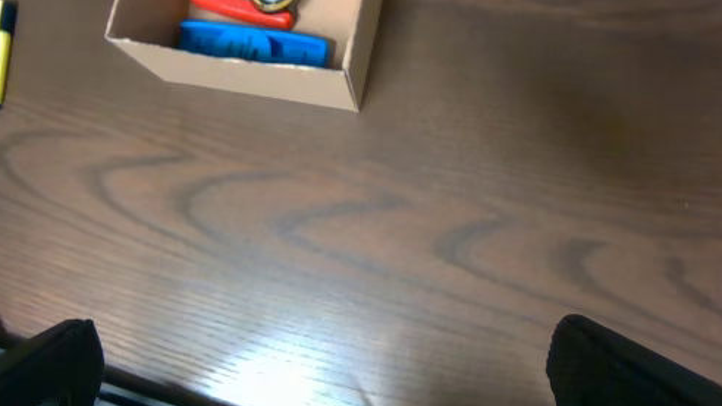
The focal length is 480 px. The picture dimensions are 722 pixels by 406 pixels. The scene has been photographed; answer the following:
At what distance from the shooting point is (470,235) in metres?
0.40

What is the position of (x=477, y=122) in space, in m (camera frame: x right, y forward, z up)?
(0.098, 0.411, 0.069)

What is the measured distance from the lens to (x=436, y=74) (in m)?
0.42

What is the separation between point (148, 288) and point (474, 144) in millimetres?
312

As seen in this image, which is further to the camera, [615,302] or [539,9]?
[539,9]

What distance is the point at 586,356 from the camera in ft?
0.28

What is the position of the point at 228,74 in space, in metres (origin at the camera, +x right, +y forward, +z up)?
(-0.106, 0.367, 0.103)

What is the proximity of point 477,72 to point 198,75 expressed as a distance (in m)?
0.24

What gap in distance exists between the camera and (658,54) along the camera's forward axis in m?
0.41

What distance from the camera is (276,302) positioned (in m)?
0.41

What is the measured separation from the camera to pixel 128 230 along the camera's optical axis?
423 millimetres

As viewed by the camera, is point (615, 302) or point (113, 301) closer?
point (615, 302)

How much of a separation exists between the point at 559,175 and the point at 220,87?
302 mm

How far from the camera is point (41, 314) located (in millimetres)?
421

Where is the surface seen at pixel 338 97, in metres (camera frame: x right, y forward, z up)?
(-0.019, 0.384, 0.086)

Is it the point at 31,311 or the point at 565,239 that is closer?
the point at 565,239

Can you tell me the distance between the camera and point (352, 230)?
40.9 cm

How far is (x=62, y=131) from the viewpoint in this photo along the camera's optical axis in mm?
439

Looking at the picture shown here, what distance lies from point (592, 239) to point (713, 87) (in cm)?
15.8

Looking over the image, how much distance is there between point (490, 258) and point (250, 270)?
202mm

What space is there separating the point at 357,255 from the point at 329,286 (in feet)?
0.12
